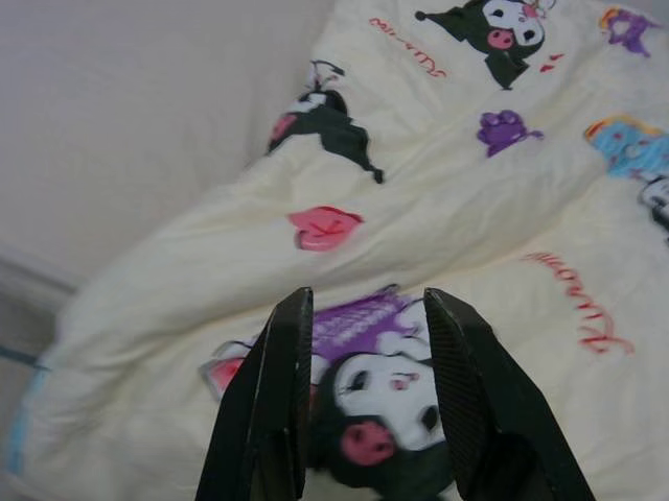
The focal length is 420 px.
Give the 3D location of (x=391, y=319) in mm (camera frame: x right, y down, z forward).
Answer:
(51, 65, 376)

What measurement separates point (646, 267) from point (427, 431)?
0.955 feet

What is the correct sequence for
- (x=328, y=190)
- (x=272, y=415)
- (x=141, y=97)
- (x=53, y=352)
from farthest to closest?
(x=141, y=97)
(x=328, y=190)
(x=53, y=352)
(x=272, y=415)

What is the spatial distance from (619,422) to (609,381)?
32 millimetres

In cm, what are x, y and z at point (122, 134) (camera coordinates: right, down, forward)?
(-26.3, -14.1, 52.7)

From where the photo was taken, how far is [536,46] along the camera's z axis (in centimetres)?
66.1

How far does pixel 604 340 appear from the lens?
37.6 cm

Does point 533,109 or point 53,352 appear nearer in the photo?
point 53,352

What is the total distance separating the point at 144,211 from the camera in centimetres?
45.7

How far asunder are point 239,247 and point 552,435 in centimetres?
32.5

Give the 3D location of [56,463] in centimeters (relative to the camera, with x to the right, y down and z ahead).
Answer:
(-22.5, 17.7, 34.5)

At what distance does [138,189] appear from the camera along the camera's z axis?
0.476 m

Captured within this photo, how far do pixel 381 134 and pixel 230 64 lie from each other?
27.4 centimetres

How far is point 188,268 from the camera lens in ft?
1.166

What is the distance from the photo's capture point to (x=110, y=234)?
43.9cm

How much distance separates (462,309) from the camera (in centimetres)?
9.9

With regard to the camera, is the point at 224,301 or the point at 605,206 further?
the point at 605,206

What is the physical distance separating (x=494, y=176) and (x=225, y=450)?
465mm

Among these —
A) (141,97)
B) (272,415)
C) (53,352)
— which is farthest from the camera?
(141,97)

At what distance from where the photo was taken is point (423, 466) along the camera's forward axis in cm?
32.5

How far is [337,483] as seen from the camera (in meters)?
0.341

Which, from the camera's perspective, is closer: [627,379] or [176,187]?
[627,379]

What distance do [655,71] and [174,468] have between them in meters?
0.816
